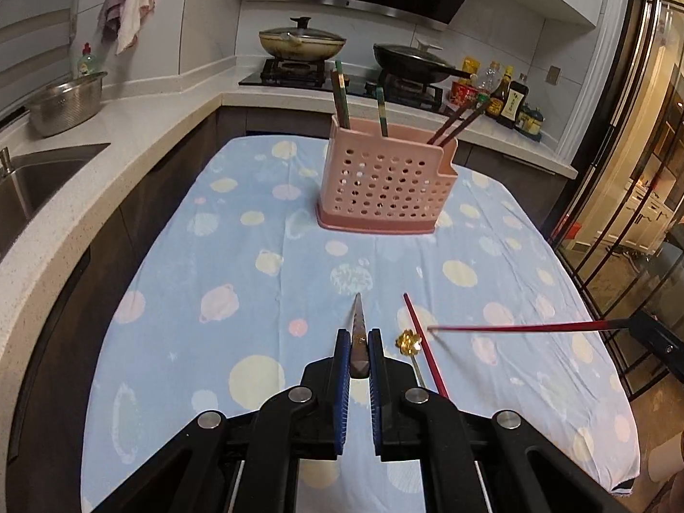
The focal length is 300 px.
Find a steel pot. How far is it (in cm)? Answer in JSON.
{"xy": [300, 43], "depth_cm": 75.0}
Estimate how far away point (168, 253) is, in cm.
31.0
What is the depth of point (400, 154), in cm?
34.1
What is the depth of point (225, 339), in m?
0.26
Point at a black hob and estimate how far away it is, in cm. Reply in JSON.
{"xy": [310, 76], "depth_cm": 89.9}
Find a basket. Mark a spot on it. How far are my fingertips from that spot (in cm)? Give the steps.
Where the fingertips would meet: at (358, 336), depth ≈ 13.1 cm
Basket: at (380, 185), depth ≈ 37.1 cm
Forward = object depth - fingertip depth = 37.1 - 13.1 = 24.0 cm
Right of the fingertips ≈ 2.8 cm
Down from the fingertips ≈ -13.0 cm
Total distance = sqrt(forward^2 + right^2 + down^2) = sqrt(24.0^2 + 2.8^2 + (-13.0)^2) = 27.4 cm
